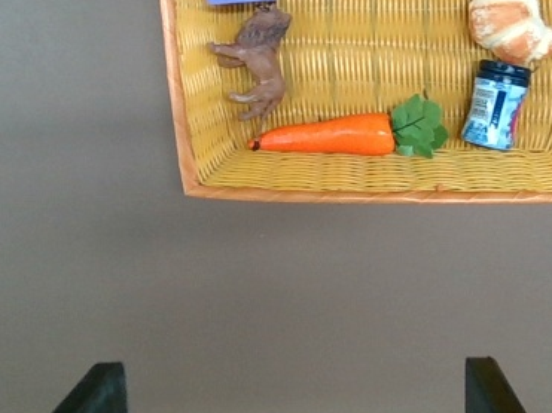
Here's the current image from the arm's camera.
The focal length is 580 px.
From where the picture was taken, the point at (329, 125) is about 0.547 meters away.
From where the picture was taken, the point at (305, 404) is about 0.662 meters away.
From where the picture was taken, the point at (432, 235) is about 0.585 meters away.
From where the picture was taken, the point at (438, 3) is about 0.518 meters away.
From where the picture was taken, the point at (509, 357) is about 0.611 meters away.
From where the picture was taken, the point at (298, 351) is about 0.645 meters away.
